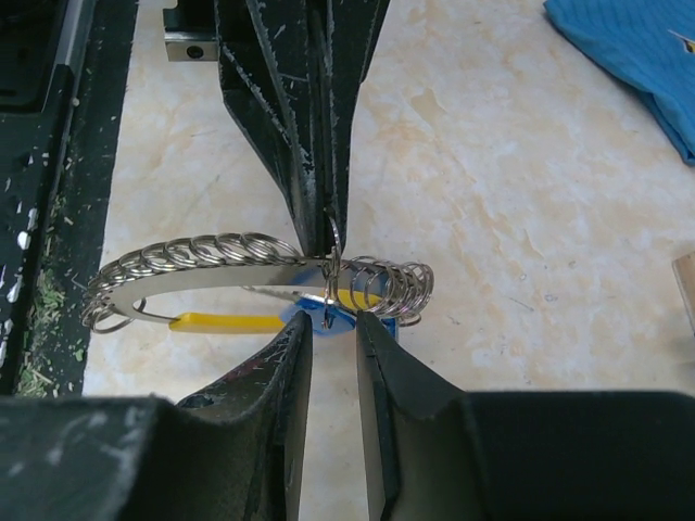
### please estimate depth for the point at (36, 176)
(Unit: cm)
28

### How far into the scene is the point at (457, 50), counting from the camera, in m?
0.40

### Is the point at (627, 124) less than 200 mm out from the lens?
no

